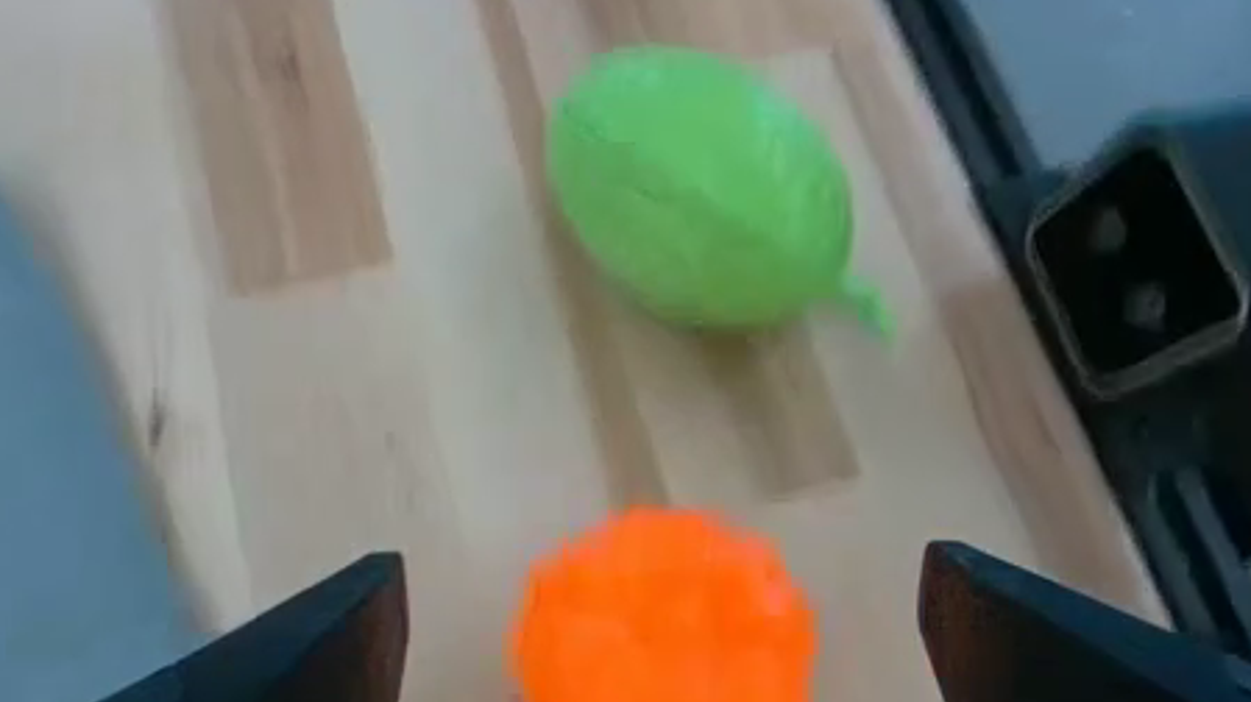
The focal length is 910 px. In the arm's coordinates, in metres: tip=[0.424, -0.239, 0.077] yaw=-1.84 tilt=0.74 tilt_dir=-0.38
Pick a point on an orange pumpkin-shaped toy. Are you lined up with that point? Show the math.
Orange pumpkin-shaped toy: at (664, 633)
Going straight down, the gripper lands at: (617, 640)
Gap right in the image ≈ 0.008 m
Gap up in the image ≈ 0.001 m
Image right, in the arm's axes = (cos(yaw), sin(yaw)) = (cos(-1.84), sin(-1.84)) = (-0.266, -0.964)
Image up, in the arm's axes = (-sin(yaw), cos(yaw)) = (0.964, -0.266)
Move = gap right × image right + gap up × image up = 0.008 × (-0.266, -0.964) + 0.001 × (0.964, -0.266) = (-0.001, -0.008) m
Target = tip + move = (0.424, -0.239) + (-0.001, -0.008) = (0.423, -0.247) m
Distance to move = √((-0.001)² + (-0.008)²) = 0.008 m
Lined up (within 0.02 m)? 0.008 < 0.02, so yes
